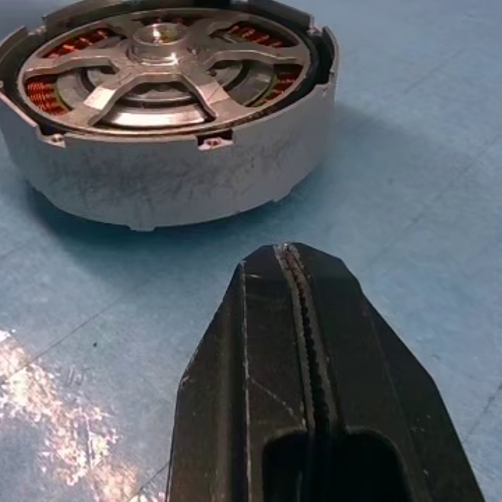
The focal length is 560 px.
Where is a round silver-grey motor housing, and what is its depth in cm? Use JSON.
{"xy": [165, 109], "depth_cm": 15.2}
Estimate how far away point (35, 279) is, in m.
0.160
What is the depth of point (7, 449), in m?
0.121
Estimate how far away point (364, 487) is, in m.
0.061
